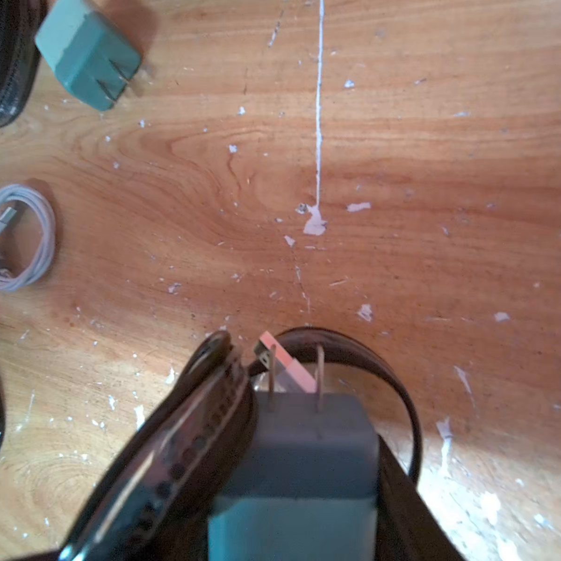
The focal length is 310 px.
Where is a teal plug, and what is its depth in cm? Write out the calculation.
Pixel: (90, 55)
Opposite edges: (58, 79), (113, 24)
Apparent span = √((113 − 58)² + (79 − 24)²) = 78 px
True span ≈ 4.1 cm
Distance = focal length × true span / apparent span = 310 × 4.1 / 78 = 16.3 cm
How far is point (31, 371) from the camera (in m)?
0.206
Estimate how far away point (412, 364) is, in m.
0.128
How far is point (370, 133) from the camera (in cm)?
13.7
